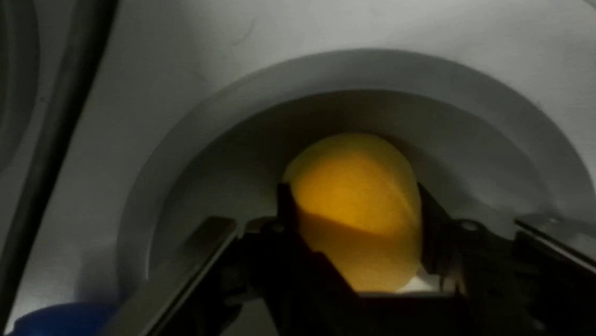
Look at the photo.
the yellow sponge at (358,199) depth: 12 centimetres
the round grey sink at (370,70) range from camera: 11 centimetres
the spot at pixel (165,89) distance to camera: 12 centimetres
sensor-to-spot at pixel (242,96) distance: 12 centimetres
